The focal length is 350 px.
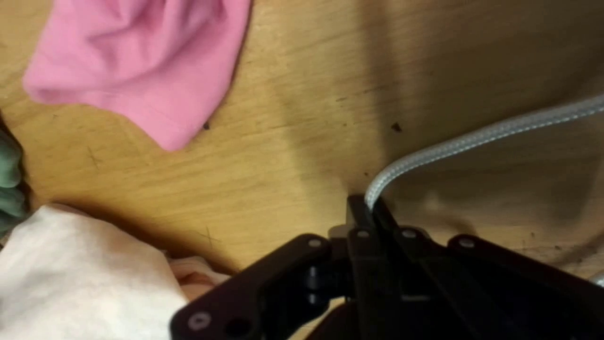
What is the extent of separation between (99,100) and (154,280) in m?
0.104

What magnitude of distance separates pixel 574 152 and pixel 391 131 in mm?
68

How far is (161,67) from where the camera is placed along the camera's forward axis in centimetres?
13.7

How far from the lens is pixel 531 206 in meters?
0.149

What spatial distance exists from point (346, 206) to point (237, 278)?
0.089 meters

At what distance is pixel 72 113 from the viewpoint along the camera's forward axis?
199mm

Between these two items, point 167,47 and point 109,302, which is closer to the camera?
point 167,47

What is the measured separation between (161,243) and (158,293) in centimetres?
5.6

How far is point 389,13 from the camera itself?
0.123 m

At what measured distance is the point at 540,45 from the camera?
11.5cm

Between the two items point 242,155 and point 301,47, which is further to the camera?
point 242,155

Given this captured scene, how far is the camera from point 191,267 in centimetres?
23.1

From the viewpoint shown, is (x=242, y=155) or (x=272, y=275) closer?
(x=272, y=275)

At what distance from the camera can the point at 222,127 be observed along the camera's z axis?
0.173m

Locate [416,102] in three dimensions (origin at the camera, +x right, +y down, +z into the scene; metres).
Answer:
(0.045, -0.028, 0.138)

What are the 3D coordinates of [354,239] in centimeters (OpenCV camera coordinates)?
(1.8, 2.4, 12.3)

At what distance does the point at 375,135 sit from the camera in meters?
0.151
